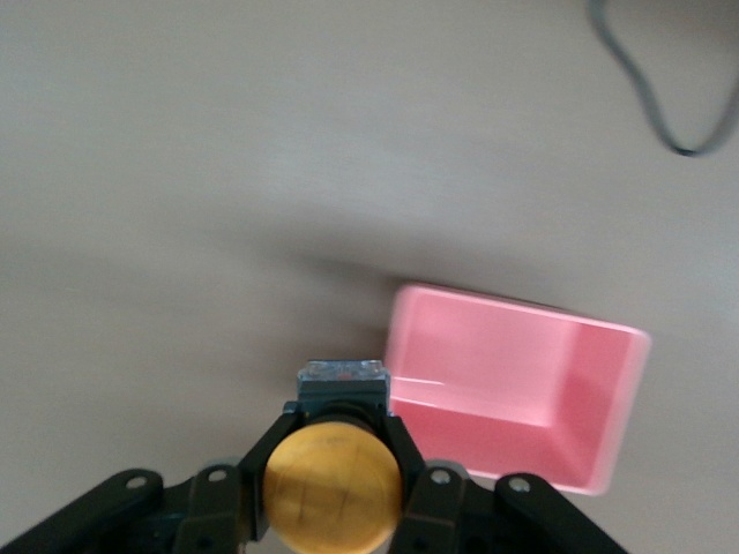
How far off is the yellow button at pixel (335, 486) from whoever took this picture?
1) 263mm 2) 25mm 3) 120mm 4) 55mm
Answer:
3
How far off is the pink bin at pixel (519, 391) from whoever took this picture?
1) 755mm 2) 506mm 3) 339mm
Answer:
3
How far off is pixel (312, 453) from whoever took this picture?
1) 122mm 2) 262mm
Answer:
1
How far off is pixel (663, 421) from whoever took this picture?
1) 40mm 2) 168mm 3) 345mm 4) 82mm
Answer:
3
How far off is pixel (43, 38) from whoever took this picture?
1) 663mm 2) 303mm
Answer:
2
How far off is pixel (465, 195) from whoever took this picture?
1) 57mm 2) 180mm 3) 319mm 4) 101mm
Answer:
3
